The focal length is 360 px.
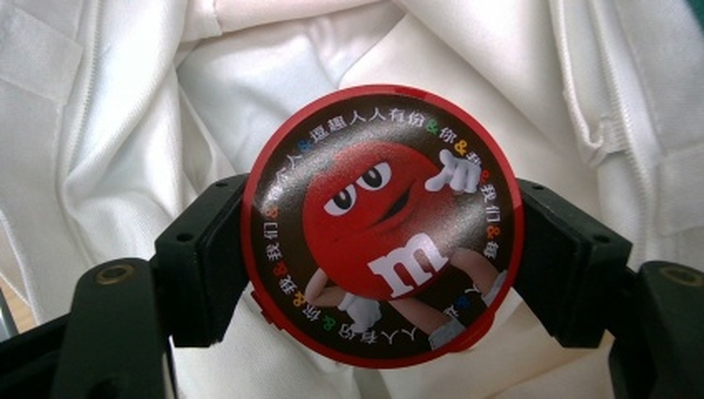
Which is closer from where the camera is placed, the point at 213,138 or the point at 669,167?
the point at 669,167

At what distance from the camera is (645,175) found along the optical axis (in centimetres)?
11.2

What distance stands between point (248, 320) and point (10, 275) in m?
0.15

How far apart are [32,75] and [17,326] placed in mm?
162

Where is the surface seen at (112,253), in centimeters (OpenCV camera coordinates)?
(-9.6, 2.1, 14.3)

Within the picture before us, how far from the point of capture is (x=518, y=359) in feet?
0.54

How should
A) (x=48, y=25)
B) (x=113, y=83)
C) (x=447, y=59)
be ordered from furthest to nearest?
(x=447, y=59) → (x=113, y=83) → (x=48, y=25)

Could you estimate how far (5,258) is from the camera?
19.3 cm

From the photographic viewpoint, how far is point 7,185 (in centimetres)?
11.7

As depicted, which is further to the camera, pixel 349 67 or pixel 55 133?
pixel 349 67

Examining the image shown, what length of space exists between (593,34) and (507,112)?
0.168 feet

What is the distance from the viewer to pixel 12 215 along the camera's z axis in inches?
4.47

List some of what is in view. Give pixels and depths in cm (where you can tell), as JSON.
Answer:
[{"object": "round red-rimmed tin", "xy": [382, 226]}, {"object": "open white tote bag", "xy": [125, 125], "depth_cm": 14.7}]

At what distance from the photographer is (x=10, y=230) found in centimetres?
11.0

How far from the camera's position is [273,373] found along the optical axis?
0.13 m

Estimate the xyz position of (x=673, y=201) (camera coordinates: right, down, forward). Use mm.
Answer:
(92, 1, 103)

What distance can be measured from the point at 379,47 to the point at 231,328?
15.2cm

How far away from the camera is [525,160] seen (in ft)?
0.57
